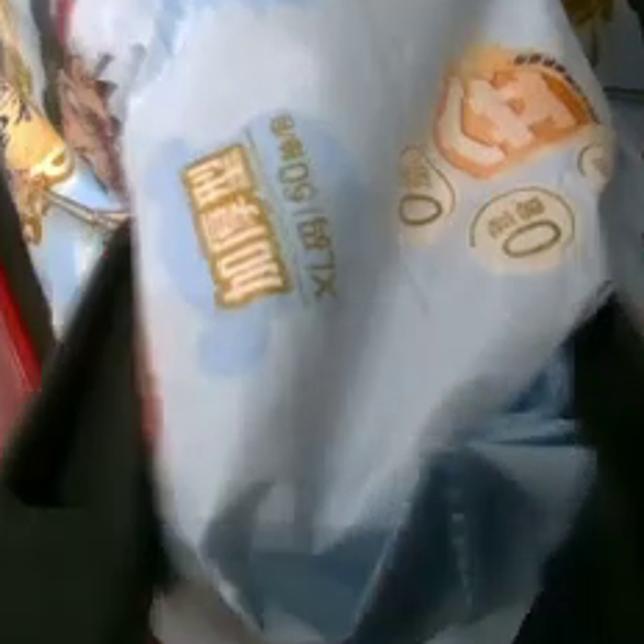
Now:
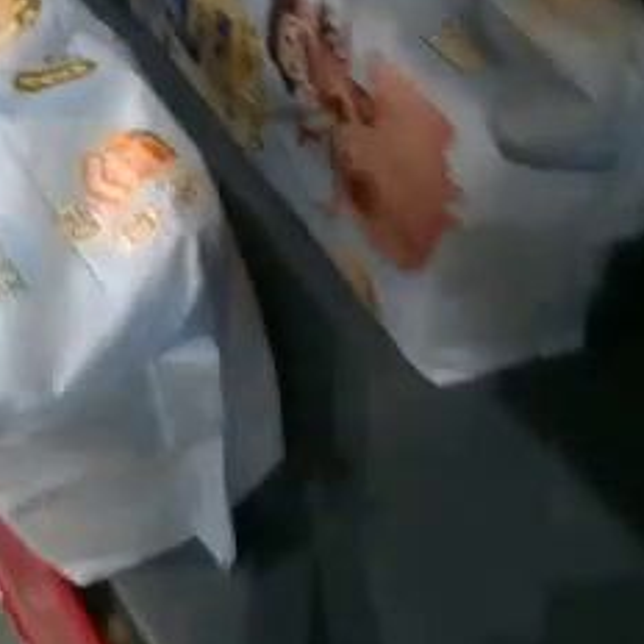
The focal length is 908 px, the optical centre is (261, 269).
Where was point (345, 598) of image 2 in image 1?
out of view
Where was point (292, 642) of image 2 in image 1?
out of view
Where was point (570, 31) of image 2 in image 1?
out of view
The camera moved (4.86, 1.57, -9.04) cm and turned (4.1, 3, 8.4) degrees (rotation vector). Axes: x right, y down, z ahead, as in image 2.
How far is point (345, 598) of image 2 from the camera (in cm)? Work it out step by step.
Same point in image 1: out of view, so can't triangulate
Depth by eye ~ 24.7 cm
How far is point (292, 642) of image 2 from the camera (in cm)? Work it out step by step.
Same point in image 1: out of view, so can't triangulate
Depth by eye ~ 24.2 cm
